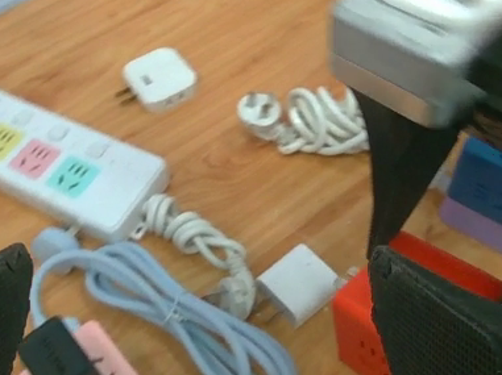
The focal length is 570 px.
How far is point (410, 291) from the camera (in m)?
0.12
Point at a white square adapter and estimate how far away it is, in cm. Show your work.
Location: (158, 75)
Endpoints: (133, 93), (188, 65)
Apparent span = √((188 − 133)² + (93 − 65)²) = 62 px
Physical span ≈ 5.9 cm
Distance = focal length × physical span / apparent span = 570 × 5.9 / 62 = 54.2 cm
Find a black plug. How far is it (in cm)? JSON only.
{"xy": [62, 369], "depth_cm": 25.9}
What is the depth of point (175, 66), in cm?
54.5
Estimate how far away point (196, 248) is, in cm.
42.5
